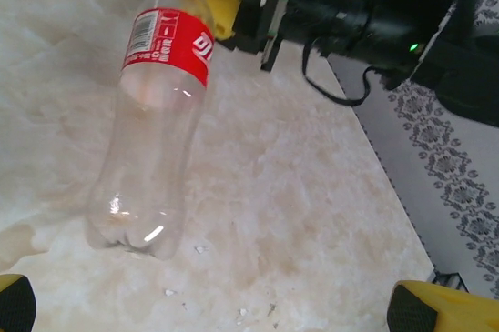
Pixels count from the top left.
Sideways distance, fingertips to the bottle, in millimeters? No need to be exact. Reply in plain English.
23 millimeters left to line up with the bottle.
Forward distance along the gripper's axis, fingertips to the bottle, in millimeters? No need to be exact. Reply in plain English.
The bottle is 176 millimeters ahead.
wrist view, fingers at the bottle, up or down? Reply in plain English.
That's a move up.
